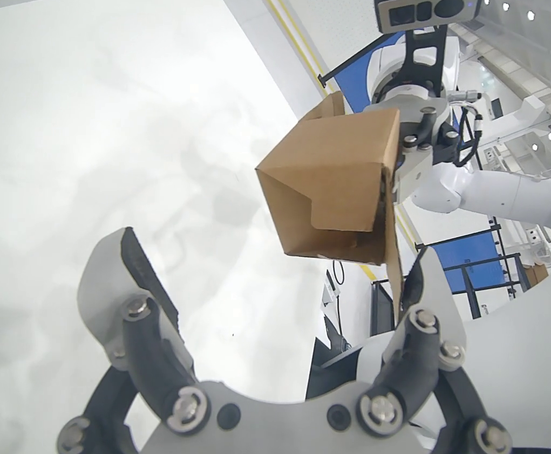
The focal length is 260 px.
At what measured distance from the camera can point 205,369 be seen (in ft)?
0.957

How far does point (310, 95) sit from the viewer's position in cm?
254.4

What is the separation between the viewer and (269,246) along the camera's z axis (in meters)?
0.449

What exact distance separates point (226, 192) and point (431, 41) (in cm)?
30.3

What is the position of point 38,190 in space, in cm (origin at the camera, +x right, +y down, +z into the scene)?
(-20.3, -3.2, 21.9)

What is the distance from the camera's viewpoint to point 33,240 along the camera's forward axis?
0.206m

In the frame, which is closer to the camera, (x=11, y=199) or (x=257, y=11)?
(x=11, y=199)

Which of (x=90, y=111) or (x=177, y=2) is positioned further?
(x=177, y=2)

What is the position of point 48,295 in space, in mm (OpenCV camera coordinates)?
(-183, 55, 204)

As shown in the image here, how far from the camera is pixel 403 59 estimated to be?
259mm

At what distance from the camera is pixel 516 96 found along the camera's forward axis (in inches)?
172.25

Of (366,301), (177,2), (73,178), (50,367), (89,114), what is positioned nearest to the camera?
(50,367)

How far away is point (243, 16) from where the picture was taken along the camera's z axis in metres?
1.959

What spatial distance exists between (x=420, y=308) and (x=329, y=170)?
0.292 ft

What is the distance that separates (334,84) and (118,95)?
307.9 centimetres

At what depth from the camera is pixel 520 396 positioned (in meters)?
0.312

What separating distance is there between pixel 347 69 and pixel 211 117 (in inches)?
113.97

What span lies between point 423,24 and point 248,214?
1.055 feet

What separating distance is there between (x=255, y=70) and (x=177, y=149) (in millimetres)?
341

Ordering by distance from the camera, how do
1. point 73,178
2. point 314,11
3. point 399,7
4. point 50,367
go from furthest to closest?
1. point 314,11
2. point 73,178
3. point 50,367
4. point 399,7

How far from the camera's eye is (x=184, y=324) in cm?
28.9

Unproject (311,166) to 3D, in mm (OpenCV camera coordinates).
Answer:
(21, -35, 152)

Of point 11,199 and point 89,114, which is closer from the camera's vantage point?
point 11,199
